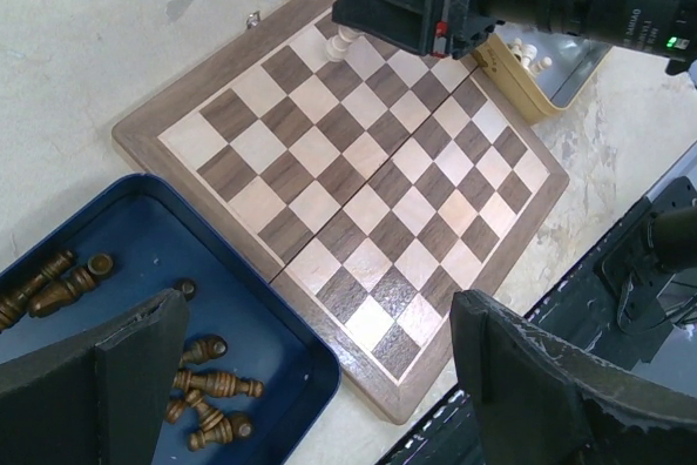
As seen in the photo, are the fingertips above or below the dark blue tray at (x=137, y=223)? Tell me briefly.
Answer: The fingertips appear below the dark blue tray at (x=137, y=223) in the photo.
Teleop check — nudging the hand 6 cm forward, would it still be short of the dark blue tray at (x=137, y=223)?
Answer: Yes
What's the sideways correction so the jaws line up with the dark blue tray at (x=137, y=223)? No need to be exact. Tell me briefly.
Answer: About 13 cm to the left, I think.
